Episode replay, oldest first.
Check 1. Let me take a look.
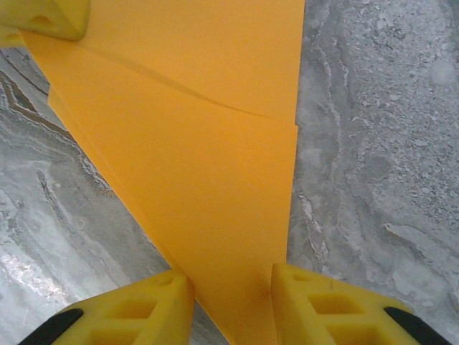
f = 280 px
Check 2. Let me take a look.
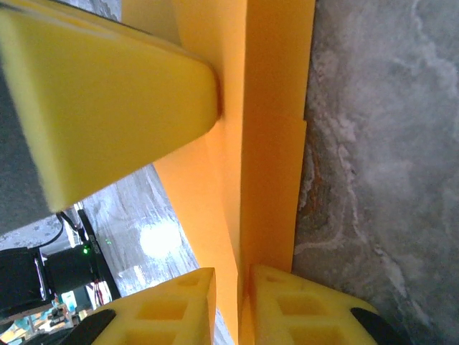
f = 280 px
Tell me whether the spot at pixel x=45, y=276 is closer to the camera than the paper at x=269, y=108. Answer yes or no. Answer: No.
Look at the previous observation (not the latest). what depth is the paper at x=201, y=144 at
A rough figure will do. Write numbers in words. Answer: One hundred three millimetres.
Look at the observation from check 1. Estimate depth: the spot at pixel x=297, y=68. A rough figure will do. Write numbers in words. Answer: One hundred eighteen millimetres.
